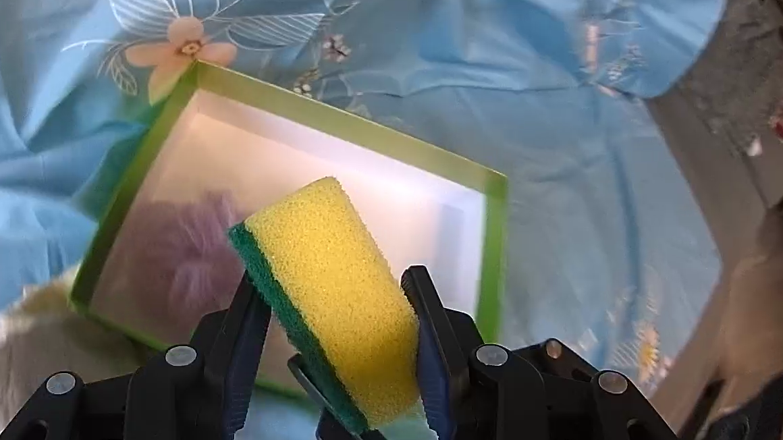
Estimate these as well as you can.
toward the yellow sponge, the camera-relative depth direction for the green-rimmed white box seen at <497, 248>: closer
Since the green-rimmed white box seen at <497, 248> won't move, the yellow sponge must go to the right in the image to meet it.
